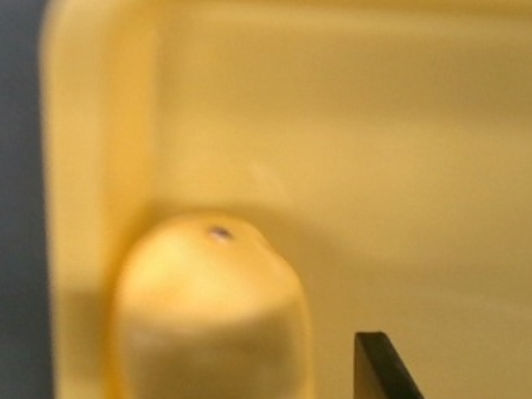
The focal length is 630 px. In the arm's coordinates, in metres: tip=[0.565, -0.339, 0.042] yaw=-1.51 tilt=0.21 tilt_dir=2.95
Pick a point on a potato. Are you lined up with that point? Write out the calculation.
Potato: at (212, 355)
Where the gripper would land: (173, 375)
Offset right in the picture ≈ 0.010 m
Offset up in the picture ≈ 0.006 m
Picture right, in the arm's axes = (cos(yaw), sin(yaw)) = (cos(-1.51), sin(-1.51)) = (0.061, -0.998)
Picture up, in the arm's axes = (-sin(yaw), cos(yaw)) = (0.998, 0.061)
Move = offset right × picture right + offset up × picture up = 0.010 × (0.061, -0.998) + 0.006 × (0.998, 0.061) = (0.007, -0.010) m
Target = tip + move = (0.565, -0.339) + (0.007, -0.010) = (0.572, -0.349) m
Distance to move = √(0.007² + (-0.010)²) = 0.012 m
Lined up (within 0.02 m)? 0.012 < 0.02, so yes
